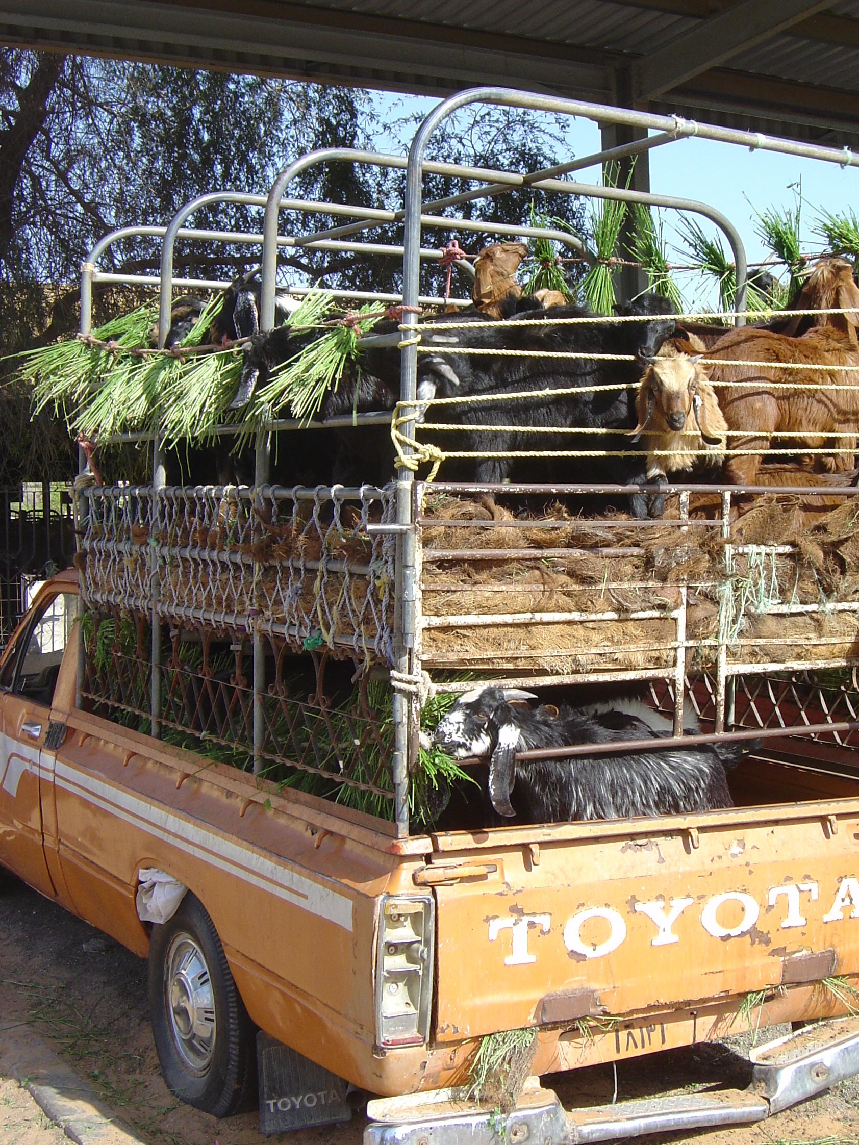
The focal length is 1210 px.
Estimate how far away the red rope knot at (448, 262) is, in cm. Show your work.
Edges: (454, 237), (447, 303)
Actual size ≈ 29.9 cm
Size in the image = √((454 - 447)² + (303 - 237)²) = 66 px
Distance = focal length · actual size / size in the image = 1210 · 29.9 / 66 = 548.2 cm
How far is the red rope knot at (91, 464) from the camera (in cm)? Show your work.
Edges: (82, 435), (102, 487)
Actual size ≈ 27.2 cm
Size in the image = √((102 - 82)² + (487 - 435)²) = 56 px
Distance = focal length · actual size / size in the image = 1210 · 27.2 / 56 = 587.7 cm
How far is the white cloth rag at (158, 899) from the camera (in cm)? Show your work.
Edges: (156, 868), (156, 923)
Actual size ≈ 20.8 cm
Size in the image = 923 - 868 = 55 px
Distance = focal length · actual size / size in the image = 1210 · 20.8 / 55 = 457.6 cm
